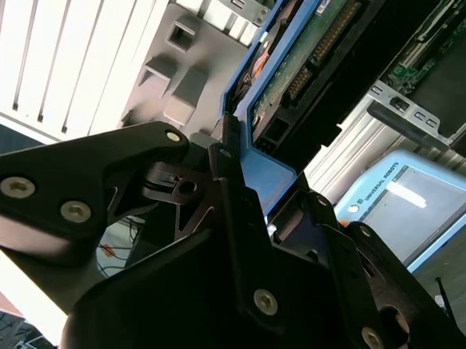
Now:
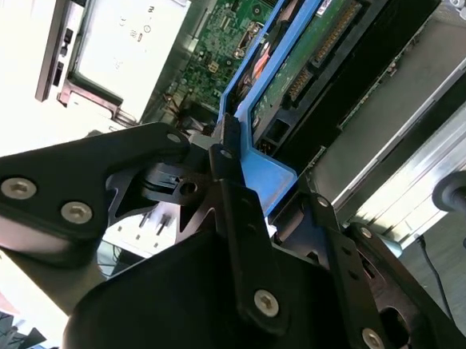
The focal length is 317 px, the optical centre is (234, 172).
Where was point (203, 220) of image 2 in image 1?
on the gripper
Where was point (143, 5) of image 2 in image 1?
out of view
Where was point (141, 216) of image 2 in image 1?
hidden
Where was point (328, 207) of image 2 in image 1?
on the gripper
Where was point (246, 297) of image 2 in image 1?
on the gripper
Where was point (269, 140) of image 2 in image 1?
moved
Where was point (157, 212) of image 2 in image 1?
hidden
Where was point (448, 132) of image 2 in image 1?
out of view
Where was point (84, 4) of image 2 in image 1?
out of view
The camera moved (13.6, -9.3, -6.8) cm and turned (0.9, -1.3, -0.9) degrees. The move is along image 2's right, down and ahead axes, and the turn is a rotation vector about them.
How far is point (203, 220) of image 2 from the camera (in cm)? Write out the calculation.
Same point in image 1: it moves with the camera, so can't triangulate
Depth by eye ~ 9.6 cm
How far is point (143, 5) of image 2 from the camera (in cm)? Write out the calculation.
Same point in image 1: out of view, so can't triangulate
Depth by eye ~ 27.8 cm
